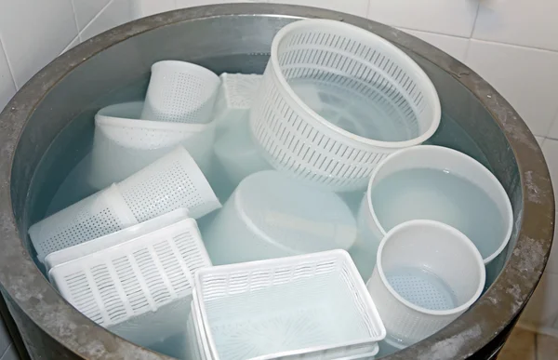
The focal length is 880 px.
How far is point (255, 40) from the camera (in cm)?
127.6
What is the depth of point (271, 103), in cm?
111.1
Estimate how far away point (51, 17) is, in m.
1.159
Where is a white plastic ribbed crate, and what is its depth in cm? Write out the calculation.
Location: (134, 274)
Edges: (63, 297), (205, 248)
Size in pixels = sqrt((205 - 63)^2 + (297 - 248)^2) = 150 px
Actual size: about 17.0 cm
Depth = focal length * actual size / size in pixels = 880 * 17.0 / 150 = 99.7 cm
